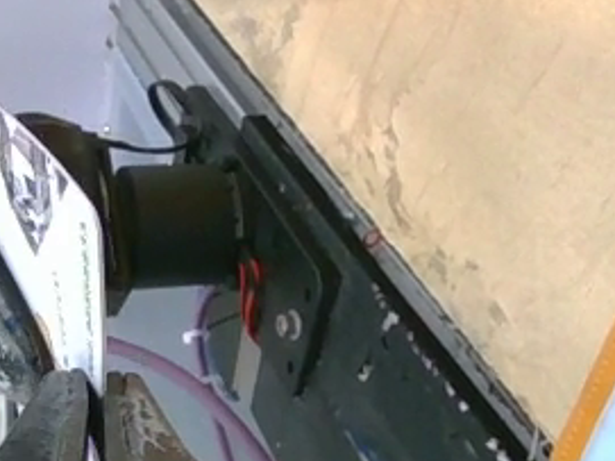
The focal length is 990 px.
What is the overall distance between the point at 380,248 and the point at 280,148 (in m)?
0.098

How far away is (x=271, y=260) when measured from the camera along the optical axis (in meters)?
0.472

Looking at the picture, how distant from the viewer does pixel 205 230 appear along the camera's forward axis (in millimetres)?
484

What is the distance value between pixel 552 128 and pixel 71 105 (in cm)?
53.7

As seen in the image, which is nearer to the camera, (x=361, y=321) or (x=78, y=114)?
(x=361, y=321)

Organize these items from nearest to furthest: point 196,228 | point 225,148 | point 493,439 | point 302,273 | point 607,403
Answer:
point 607,403
point 493,439
point 302,273
point 196,228
point 225,148

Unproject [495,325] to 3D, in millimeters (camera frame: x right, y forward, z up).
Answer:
(59, 335, -31)

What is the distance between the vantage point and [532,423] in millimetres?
325

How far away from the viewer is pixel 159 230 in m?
0.473

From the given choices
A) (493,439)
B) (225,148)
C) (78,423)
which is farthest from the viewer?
(225,148)

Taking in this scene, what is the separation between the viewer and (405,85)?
0.377 meters

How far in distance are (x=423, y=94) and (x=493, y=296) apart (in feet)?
0.258

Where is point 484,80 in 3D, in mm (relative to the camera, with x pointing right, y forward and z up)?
(55, 332, 48)

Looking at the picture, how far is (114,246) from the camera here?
0.464 m

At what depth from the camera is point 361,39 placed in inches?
15.91

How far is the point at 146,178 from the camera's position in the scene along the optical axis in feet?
1.577

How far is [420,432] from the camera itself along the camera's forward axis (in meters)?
0.377

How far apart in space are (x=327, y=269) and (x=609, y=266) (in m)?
0.158

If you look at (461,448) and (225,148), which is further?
(225,148)

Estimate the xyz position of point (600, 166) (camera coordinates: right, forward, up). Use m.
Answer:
(0.078, 0.287, 0.017)

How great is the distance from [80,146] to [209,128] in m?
0.102

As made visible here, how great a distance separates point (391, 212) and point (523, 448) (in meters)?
0.105

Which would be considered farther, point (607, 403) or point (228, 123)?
point (228, 123)
